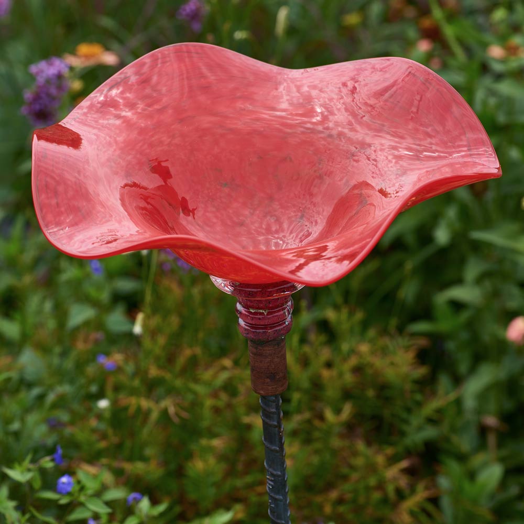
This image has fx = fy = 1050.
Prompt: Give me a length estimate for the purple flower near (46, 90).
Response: 0.07 m

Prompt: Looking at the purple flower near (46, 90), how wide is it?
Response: 0.04 m

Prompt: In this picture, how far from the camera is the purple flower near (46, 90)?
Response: 1.02 m

